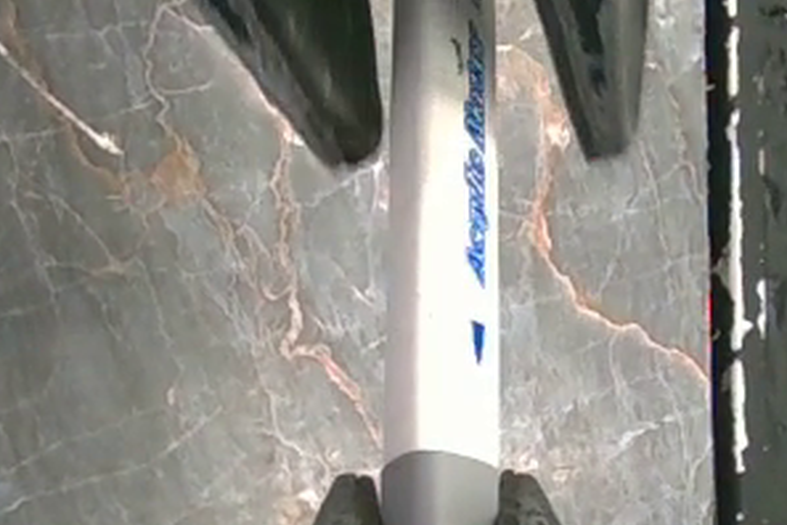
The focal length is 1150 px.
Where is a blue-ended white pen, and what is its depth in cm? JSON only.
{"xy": [438, 430], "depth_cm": 11.8}
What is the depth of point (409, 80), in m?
0.134
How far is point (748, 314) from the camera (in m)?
0.305
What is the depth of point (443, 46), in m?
0.134
